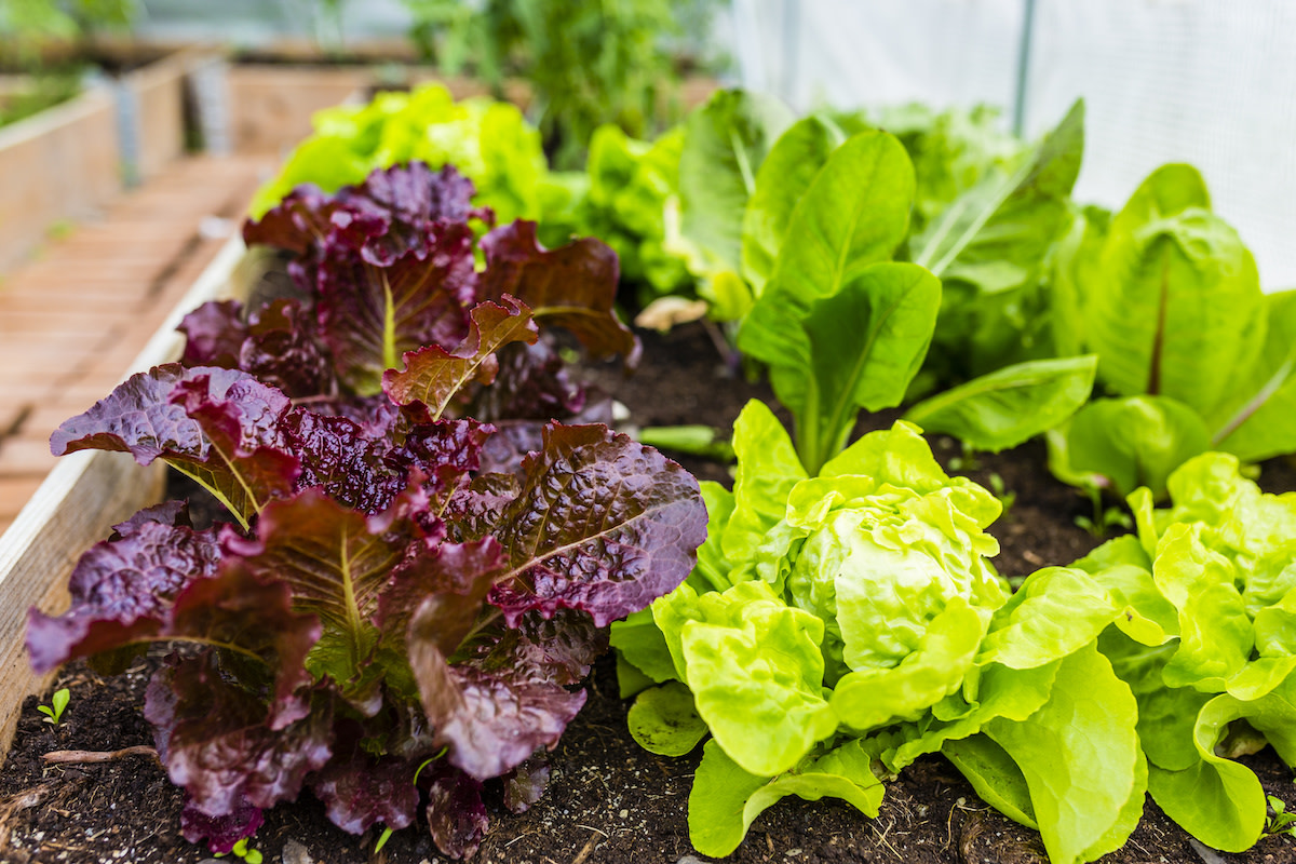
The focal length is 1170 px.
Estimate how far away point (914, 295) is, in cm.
51.5
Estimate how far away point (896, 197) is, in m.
0.562
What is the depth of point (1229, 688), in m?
0.465
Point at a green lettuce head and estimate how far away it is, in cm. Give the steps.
Position in the image: (823, 596)
Endpoints: (694, 693), (974, 483)
Apparent size = sqrt((974 - 694)^2 + (693 - 483)^2) = 350 px
Actual size ≈ 14.0 cm
Distance from the camera = focal length * actual size / apparent size = 1170 * 14.0 / 350 = 46.8 cm
